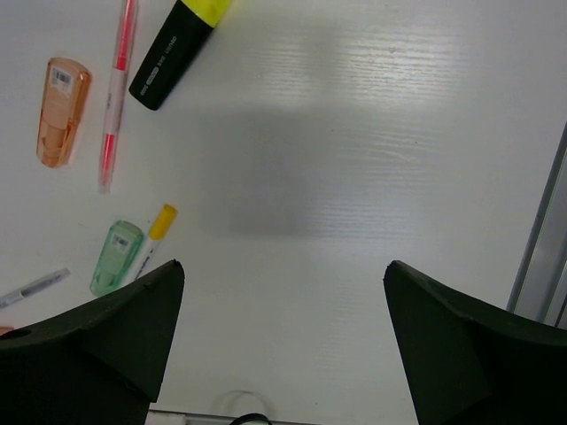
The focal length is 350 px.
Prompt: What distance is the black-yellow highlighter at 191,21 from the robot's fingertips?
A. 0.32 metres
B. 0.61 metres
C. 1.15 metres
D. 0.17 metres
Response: D

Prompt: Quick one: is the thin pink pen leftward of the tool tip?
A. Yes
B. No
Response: A

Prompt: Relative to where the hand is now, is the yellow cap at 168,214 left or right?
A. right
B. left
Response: B

